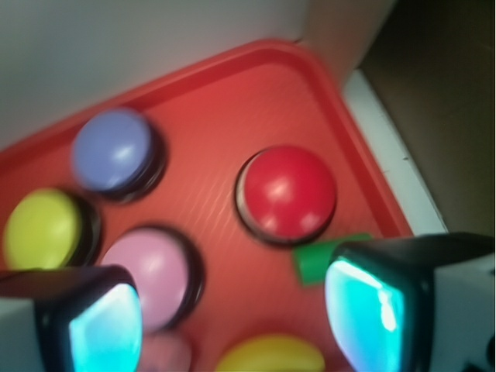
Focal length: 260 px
The distance from the camera to the banana at (273, 353) is 18.5 cm.
The estimated width of the red button at (284, 189) is 7.7 cm.
